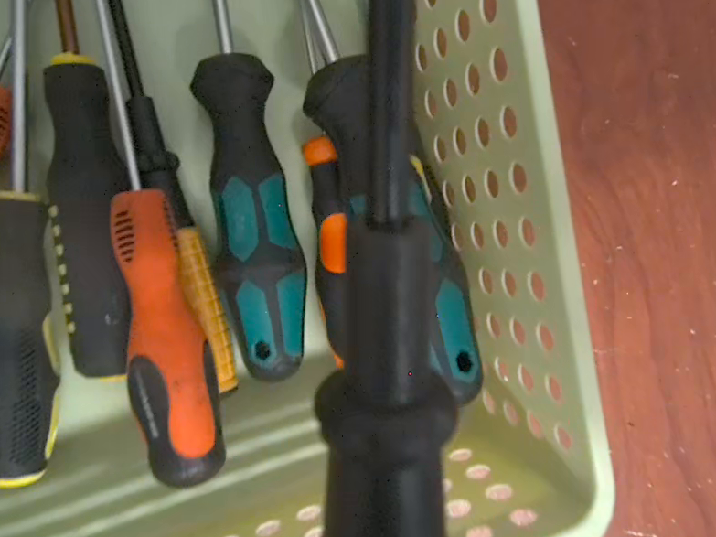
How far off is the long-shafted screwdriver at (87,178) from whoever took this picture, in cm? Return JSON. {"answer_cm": 19.2}
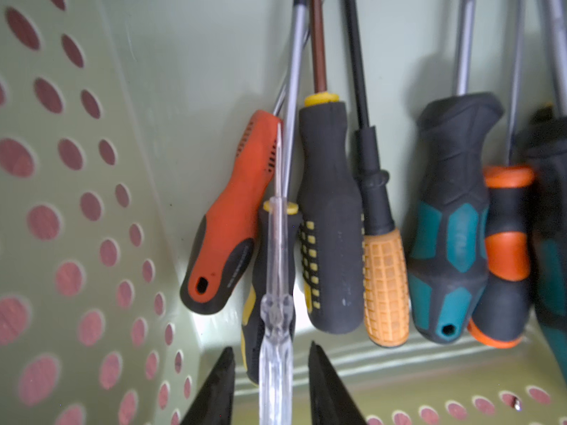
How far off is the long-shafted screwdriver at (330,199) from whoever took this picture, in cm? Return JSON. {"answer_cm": 9.7}
